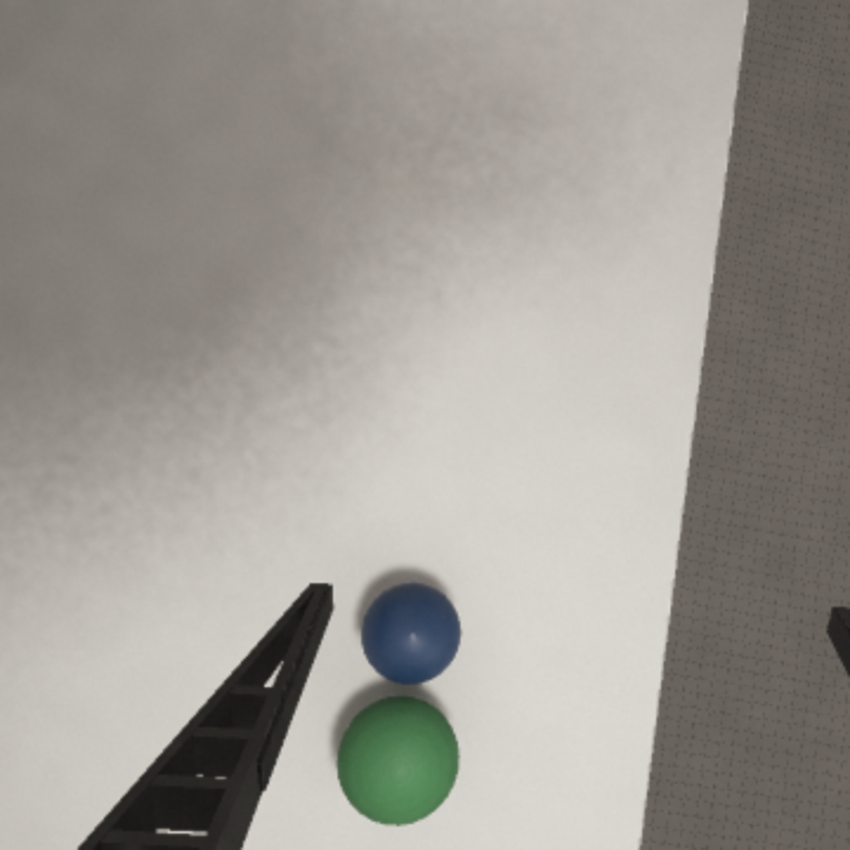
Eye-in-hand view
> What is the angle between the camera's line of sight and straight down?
10°
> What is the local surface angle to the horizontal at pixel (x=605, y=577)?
0°
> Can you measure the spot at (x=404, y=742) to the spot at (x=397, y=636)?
5 cm
